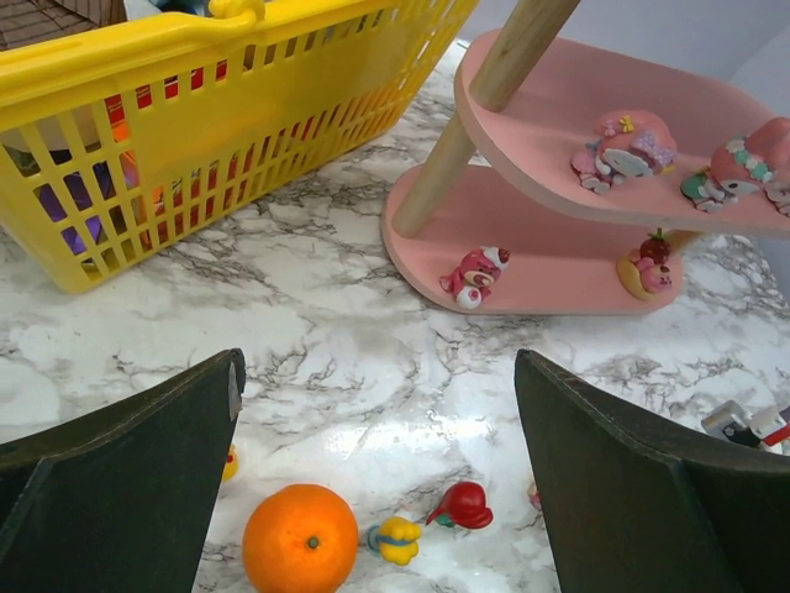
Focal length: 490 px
Would it be wrong to say the gripper is to the left of the orange ball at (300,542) in the wrist camera image?
Answer:
yes
If I drag the red toy at (482,266) straight away from the orange ball, which way does it move in the image, right or left?
Answer:
right
To push the red toy at (482,266) toward the gripper, which side of it should your hand go on, left or right, as seen from the camera?
Answer:
right
